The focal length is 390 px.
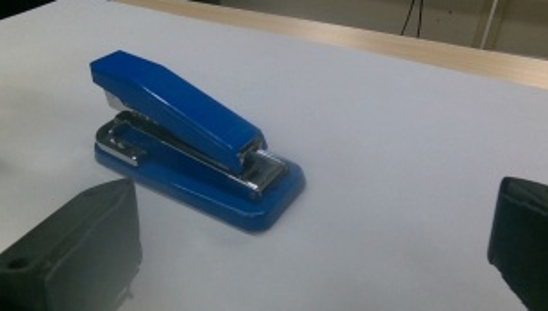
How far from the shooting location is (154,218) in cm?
20.5

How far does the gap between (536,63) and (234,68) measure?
0.283 meters

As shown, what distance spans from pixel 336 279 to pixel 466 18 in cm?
136.0

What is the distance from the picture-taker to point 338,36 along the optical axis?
0.437 m

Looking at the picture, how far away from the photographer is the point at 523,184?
0.083m

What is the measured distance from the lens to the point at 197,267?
0.589 feet

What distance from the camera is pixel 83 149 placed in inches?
10.17

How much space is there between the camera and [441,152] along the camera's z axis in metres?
0.233

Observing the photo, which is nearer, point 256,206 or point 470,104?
point 256,206

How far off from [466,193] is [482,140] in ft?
0.174

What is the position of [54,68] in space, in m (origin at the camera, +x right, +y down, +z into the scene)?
(-0.200, -0.079, 0.358)

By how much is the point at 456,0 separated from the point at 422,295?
1.345 meters

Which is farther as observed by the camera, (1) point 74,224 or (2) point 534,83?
(2) point 534,83

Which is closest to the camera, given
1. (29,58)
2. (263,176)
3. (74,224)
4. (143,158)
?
(74,224)

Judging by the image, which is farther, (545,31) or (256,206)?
(545,31)

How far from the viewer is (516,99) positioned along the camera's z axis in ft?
0.904

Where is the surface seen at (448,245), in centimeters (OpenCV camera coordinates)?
(8.3, 4.3, 18.0)

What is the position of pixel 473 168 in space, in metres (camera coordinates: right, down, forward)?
(0.115, 0.008, 0.220)

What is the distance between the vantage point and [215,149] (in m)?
0.194

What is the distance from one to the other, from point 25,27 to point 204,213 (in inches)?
15.37

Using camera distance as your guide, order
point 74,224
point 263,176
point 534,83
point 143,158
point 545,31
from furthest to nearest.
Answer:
1. point 545,31
2. point 534,83
3. point 143,158
4. point 263,176
5. point 74,224

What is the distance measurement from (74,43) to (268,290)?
356 mm

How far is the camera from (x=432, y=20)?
1.327m
